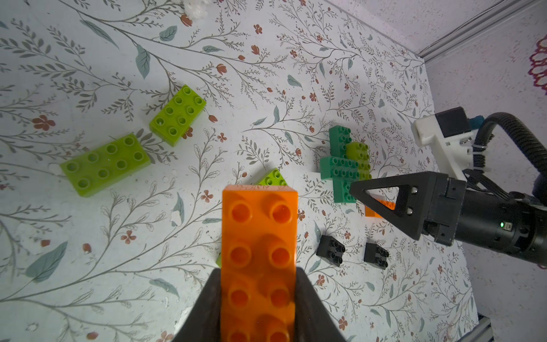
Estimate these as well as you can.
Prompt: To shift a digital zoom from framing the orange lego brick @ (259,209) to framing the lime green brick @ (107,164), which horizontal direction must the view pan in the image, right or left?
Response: Left.

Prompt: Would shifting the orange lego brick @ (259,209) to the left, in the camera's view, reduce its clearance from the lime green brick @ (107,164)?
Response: Yes.

